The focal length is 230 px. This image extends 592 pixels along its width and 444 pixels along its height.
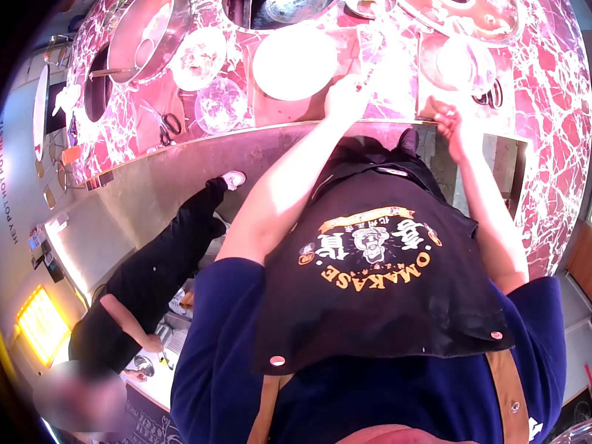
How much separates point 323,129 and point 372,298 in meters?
0.294

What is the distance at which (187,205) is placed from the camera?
46.66 inches

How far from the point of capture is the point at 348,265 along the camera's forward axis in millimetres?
228

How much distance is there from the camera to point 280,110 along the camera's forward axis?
0.500m

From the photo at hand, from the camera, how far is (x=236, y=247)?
306 mm

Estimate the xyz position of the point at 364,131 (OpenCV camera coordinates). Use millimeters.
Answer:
(372, -515, 1163)

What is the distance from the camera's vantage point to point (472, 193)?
1.012ft

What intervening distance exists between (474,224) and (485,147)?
1227 millimetres

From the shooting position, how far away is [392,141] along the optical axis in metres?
1.148

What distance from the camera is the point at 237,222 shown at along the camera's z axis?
33.2 cm

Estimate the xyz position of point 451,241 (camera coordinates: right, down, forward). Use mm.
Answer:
(180, 22, 220)

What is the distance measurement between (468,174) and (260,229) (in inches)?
14.49

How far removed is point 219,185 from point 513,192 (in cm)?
154.0

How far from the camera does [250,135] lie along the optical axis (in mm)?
1335

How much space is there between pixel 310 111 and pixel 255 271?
0.391m

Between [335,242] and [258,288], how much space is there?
0.102 metres

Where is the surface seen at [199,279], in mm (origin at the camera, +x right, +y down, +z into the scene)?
(-134, 77, 283)

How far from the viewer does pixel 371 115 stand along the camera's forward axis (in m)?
0.457
